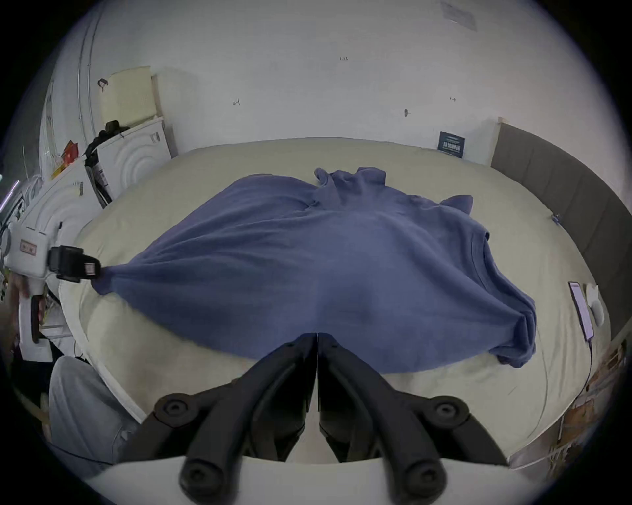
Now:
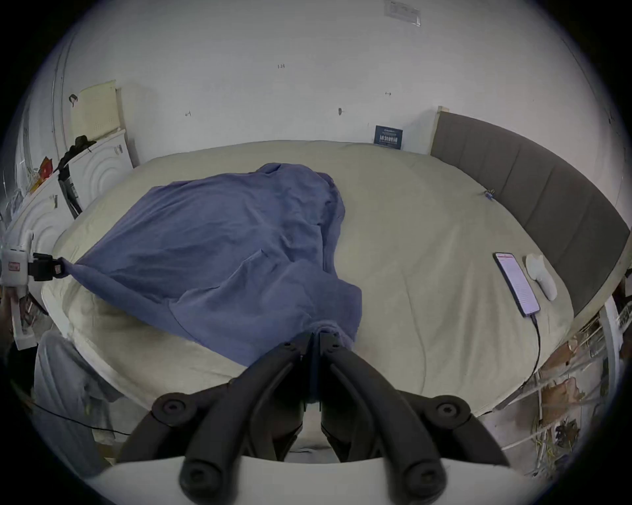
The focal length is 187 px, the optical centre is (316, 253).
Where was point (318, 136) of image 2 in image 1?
[381, 138]
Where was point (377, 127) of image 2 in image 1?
[441, 133]
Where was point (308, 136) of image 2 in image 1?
[371, 136]
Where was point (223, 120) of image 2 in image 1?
[276, 112]
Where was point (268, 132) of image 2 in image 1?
[328, 128]
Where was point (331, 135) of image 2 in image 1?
[395, 137]
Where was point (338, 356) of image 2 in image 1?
on the gripper
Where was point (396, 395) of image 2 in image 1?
on the gripper
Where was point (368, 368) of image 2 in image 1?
on the gripper
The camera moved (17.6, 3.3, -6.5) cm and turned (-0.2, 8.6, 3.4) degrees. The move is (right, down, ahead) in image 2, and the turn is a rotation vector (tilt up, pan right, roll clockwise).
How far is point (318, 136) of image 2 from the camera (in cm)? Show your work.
Match in image 1: (381, 138)
Lens distortion: too large to triangulate
Depth by eye ≈ 97.3 cm
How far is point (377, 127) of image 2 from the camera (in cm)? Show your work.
Match in image 1: (441, 133)
Lens distortion: too large to triangulate
Depth by eye ≈ 91.3 cm
